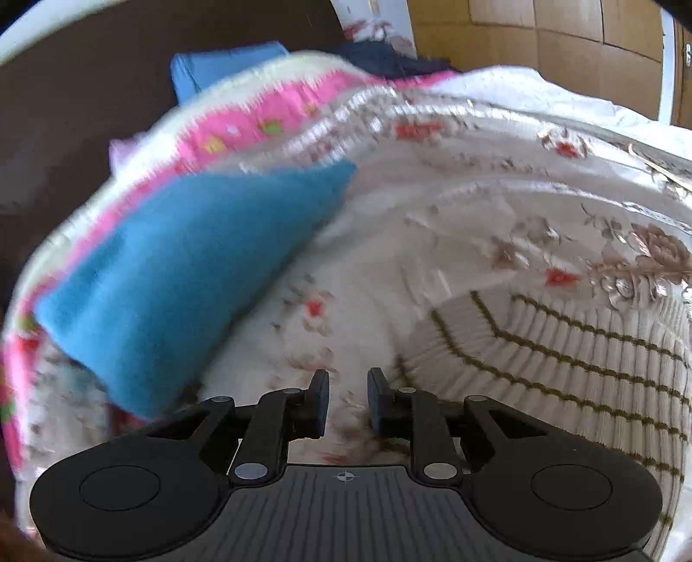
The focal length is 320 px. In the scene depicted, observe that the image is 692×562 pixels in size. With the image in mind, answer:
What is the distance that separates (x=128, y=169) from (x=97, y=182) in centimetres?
17.0

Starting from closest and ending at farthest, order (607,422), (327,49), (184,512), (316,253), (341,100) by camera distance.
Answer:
(184,512)
(607,422)
(316,253)
(341,100)
(327,49)

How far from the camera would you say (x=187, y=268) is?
0.736 ft

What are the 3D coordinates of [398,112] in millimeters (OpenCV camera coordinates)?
(107, -386, 579)

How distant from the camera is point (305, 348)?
23.1cm

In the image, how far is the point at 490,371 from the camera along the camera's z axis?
0.18m

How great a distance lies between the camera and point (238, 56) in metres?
0.68

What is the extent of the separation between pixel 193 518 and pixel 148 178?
613mm

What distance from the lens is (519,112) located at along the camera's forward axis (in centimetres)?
48.0

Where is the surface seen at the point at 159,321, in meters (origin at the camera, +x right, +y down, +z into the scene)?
(-0.135, 0.015, 0.205)

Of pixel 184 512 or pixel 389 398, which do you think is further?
pixel 389 398

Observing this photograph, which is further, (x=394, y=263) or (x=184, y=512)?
(x=394, y=263)

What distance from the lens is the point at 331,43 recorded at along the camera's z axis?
3.138 ft

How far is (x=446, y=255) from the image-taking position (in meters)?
0.27

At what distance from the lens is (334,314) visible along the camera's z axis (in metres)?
0.24

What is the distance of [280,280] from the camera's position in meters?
0.29

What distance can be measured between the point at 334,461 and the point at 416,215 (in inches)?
9.13

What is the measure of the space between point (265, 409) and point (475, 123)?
602mm

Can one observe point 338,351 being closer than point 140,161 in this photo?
Yes

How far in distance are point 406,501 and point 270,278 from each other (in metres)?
0.27

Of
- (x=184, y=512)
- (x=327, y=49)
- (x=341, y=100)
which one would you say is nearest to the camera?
(x=184, y=512)

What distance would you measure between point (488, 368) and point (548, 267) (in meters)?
0.12

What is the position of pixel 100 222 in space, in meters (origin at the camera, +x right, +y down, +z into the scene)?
(-0.452, -0.143, 0.454)
